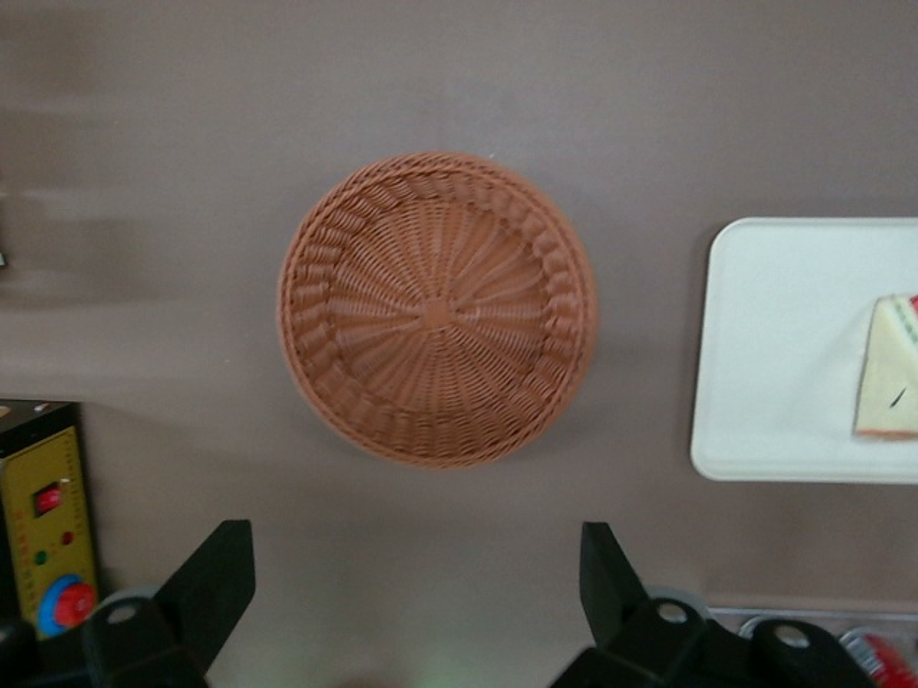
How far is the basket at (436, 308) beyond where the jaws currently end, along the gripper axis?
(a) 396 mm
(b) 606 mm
a

